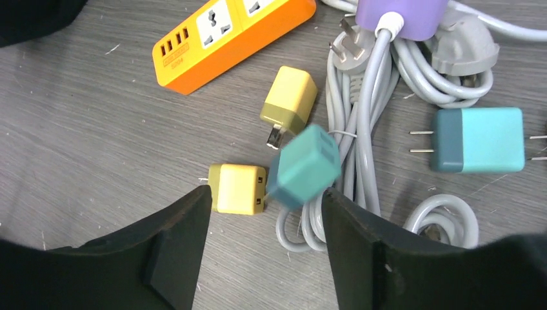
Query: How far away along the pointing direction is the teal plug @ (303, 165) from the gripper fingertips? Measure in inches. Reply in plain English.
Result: Measured along the approach axis, the fingertips are short of the teal plug @ (303, 165) by 0.7 in.
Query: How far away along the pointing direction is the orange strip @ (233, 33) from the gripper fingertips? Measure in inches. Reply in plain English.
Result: Measured along the approach axis, the fingertips are short of the orange strip @ (233, 33) by 5.6 in.
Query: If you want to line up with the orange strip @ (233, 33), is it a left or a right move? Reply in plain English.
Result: With respect to the fingers, the orange strip @ (233, 33) is located on the left.
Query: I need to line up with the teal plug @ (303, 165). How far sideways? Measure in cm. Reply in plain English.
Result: Measured sideways from the fingers, the position of the teal plug @ (303, 165) is 2.2 cm right.
